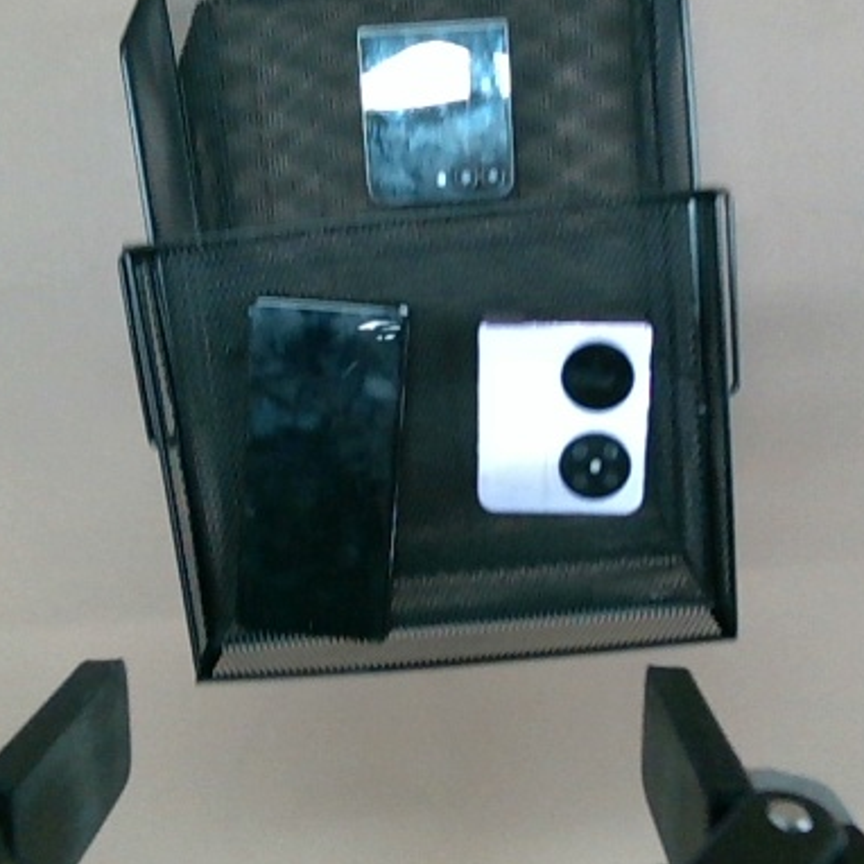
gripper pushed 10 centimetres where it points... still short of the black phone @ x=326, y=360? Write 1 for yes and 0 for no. 1
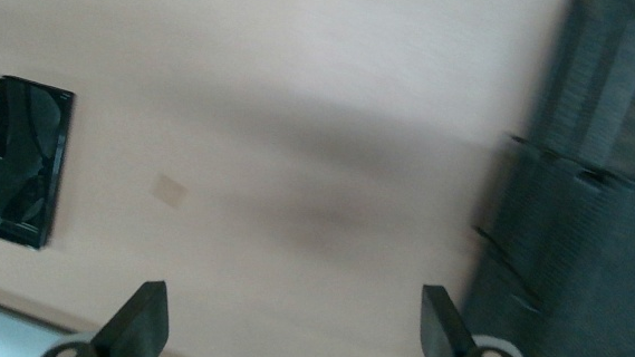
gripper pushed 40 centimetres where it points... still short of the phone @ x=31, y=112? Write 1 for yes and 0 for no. 0
